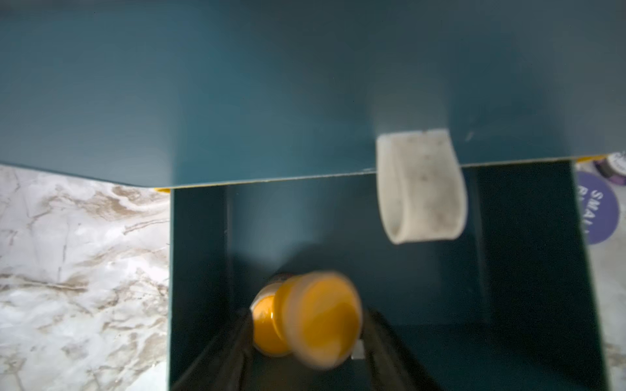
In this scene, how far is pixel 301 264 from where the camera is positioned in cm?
15.9

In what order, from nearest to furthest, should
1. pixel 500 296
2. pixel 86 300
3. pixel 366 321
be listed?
pixel 366 321 < pixel 500 296 < pixel 86 300

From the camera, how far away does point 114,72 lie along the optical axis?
0.039 meters

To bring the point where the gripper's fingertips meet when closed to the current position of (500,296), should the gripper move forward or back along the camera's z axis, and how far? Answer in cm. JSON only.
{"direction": "forward", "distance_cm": 4.7}

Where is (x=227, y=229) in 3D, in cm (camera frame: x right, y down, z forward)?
(-6.0, 2.5, 16.4)

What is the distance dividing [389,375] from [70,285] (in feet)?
0.752

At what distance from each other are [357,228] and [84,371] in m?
0.222

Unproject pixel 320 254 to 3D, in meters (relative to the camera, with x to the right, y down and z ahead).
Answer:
(0.009, 0.041, 0.159)

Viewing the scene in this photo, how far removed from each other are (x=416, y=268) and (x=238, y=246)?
0.424ft

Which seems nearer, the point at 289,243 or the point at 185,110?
the point at 185,110

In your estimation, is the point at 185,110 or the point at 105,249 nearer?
the point at 185,110

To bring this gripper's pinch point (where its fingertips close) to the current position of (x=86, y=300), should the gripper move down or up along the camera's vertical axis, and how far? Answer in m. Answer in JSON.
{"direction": "down", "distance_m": 0.024}

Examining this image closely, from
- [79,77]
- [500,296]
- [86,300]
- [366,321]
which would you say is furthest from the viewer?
[86,300]

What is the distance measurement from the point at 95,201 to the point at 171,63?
0.654ft

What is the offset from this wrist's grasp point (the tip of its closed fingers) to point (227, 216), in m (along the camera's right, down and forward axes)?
(-0.062, -0.035, 0.070)

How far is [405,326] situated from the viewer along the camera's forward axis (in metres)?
0.151

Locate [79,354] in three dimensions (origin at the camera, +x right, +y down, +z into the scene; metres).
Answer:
(-0.169, 0.110, 0.161)

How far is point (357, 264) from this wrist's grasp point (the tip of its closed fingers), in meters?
0.071

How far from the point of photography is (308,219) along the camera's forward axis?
163 millimetres

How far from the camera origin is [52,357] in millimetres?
162

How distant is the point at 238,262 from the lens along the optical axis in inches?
6.37

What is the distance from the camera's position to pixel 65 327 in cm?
16.4

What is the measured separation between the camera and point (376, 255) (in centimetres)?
15.7

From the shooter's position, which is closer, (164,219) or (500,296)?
(500,296)

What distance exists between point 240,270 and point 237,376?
0.086 meters

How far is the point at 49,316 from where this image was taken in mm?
165

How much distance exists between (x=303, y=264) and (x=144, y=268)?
12.0cm
